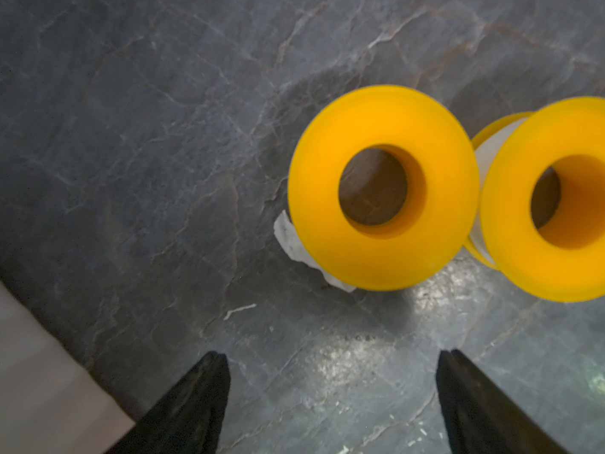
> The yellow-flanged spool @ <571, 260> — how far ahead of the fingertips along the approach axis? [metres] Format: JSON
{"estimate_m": 0.009}
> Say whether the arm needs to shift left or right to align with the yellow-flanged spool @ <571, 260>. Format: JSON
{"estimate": "right"}
